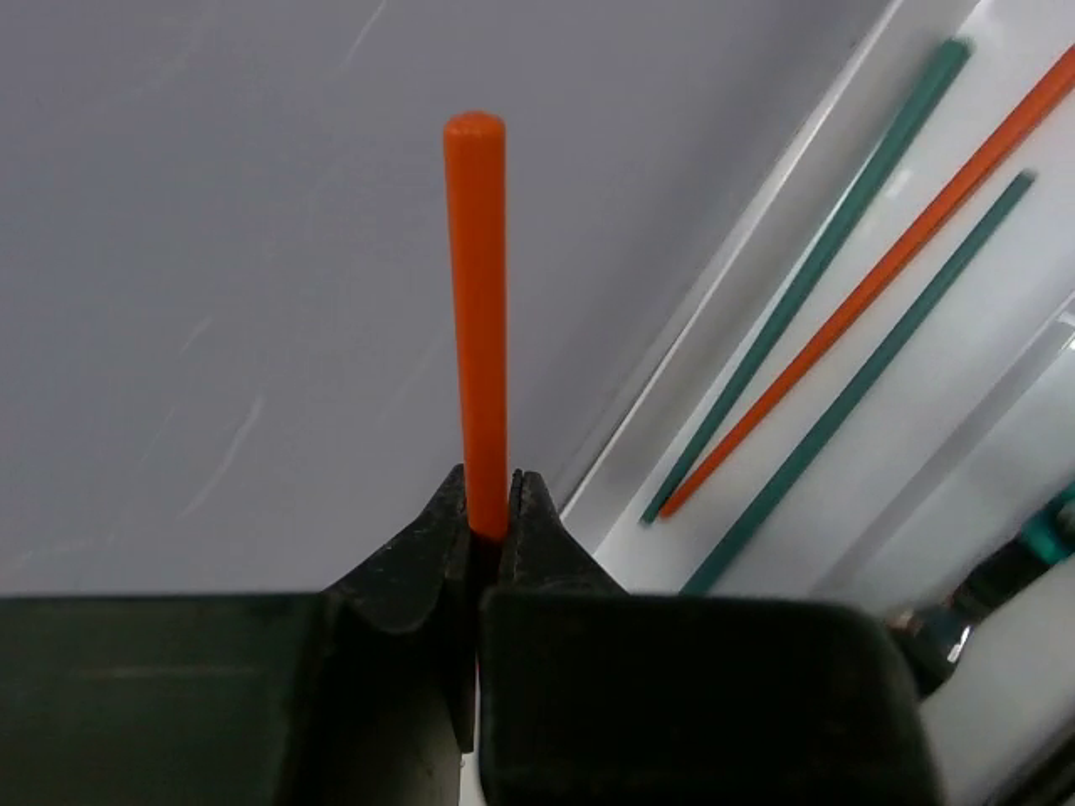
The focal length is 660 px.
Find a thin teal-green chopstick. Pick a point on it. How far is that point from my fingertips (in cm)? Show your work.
Where the fingertips would meet: at (501, 483), depth ≈ 14.9 cm
Thin teal-green chopstick: at (949, 57), depth ≈ 19.2 cm
Ahead = object depth − fingertip depth = 19.2 − 14.9 = 4.3 cm
Right of the fingertips ≈ 13.0 cm
Down from the fingertips ≈ -12.0 cm
Distance = √(ahead² + right² + down²) = √(4.3² + 13.0² + (-12.0)²) = 18.2 cm
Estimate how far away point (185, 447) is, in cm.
22.5
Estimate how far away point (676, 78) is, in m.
0.227
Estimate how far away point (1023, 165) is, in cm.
18.1
